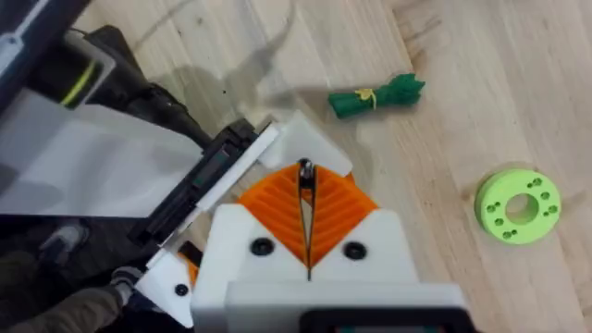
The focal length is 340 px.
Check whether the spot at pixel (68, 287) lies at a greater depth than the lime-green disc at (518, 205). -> Yes
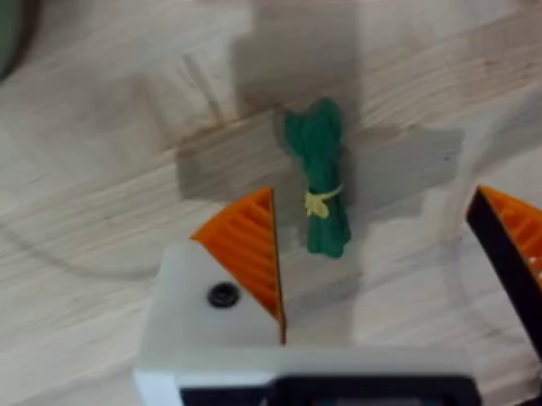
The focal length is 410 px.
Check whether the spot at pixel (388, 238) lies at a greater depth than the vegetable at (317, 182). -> Yes
